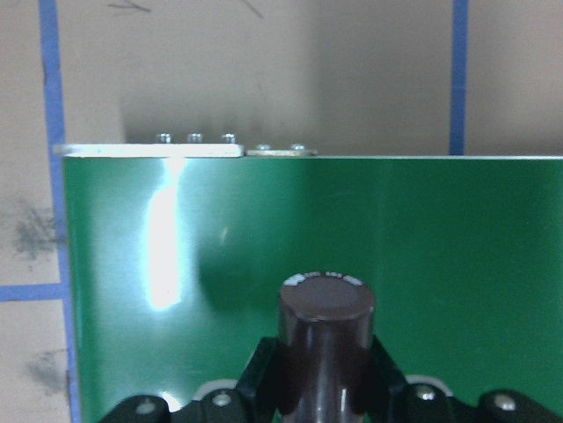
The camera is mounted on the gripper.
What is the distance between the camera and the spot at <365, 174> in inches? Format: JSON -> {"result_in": 7.5}
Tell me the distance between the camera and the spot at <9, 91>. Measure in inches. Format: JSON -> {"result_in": 9.2}
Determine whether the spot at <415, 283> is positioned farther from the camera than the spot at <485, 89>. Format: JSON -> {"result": false}
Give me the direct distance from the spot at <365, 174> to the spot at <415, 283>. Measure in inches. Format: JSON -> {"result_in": 2.3}
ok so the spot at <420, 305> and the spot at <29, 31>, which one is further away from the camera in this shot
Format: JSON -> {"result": "spot at <29, 31>"}
